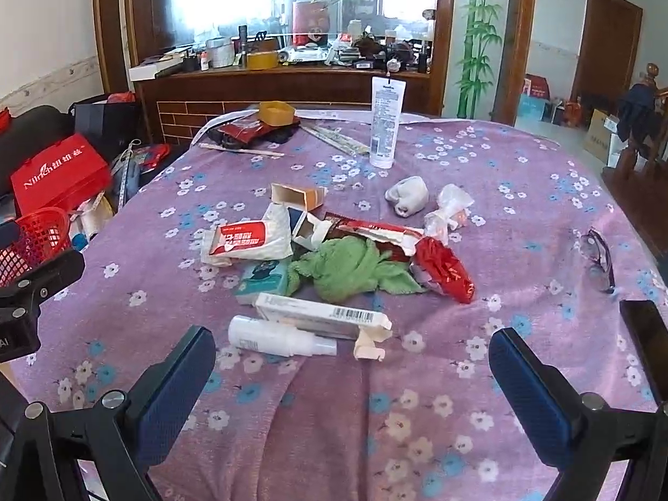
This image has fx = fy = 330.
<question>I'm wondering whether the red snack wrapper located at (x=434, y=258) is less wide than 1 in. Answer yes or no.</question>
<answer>no</answer>
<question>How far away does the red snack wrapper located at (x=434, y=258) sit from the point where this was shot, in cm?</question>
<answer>31.9</answer>
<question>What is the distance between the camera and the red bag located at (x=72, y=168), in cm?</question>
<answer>79.2</answer>
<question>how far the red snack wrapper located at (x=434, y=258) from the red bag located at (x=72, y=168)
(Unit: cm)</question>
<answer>114.5</answer>
